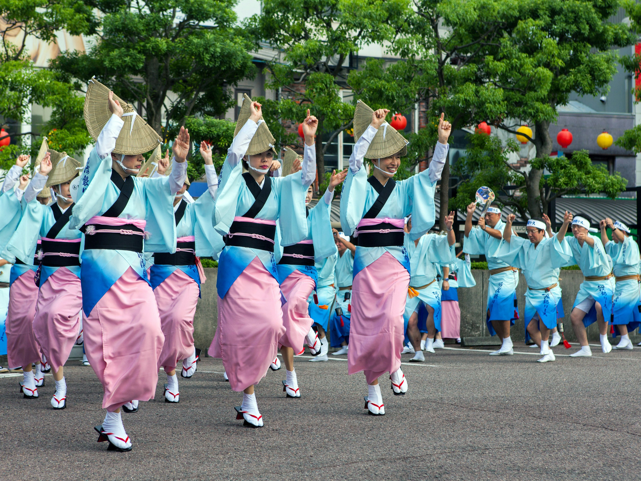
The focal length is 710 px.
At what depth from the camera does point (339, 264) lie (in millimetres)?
10662

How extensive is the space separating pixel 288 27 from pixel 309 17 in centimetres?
52

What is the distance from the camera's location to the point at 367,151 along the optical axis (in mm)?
5841

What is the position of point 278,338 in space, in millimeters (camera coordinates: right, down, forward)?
(-299, 701, 5084)

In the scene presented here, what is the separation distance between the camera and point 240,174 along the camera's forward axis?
5219 millimetres

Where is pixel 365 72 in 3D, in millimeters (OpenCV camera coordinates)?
(950, -3552, 14985)

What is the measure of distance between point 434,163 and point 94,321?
2.88m

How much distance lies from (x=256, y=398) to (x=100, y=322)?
2192 mm

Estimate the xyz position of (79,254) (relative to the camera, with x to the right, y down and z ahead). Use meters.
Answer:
(-2.07, 0.12, 6.10)

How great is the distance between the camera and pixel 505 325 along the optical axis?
409 inches

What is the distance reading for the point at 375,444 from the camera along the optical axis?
424cm

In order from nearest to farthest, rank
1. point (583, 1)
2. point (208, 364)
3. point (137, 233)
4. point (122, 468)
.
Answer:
1. point (122, 468)
2. point (137, 233)
3. point (208, 364)
4. point (583, 1)

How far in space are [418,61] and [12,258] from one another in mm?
10026

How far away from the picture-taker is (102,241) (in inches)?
174

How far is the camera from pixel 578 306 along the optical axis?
10051 mm

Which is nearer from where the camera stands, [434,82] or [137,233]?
[137,233]

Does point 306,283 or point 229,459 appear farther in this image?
point 306,283

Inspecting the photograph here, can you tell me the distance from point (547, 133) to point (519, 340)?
631 cm

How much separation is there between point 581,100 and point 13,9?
20.1 metres

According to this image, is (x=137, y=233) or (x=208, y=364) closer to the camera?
(x=137, y=233)

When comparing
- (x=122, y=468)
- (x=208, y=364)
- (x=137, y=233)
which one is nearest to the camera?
(x=122, y=468)

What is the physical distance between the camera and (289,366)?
626 centimetres

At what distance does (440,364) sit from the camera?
897 centimetres
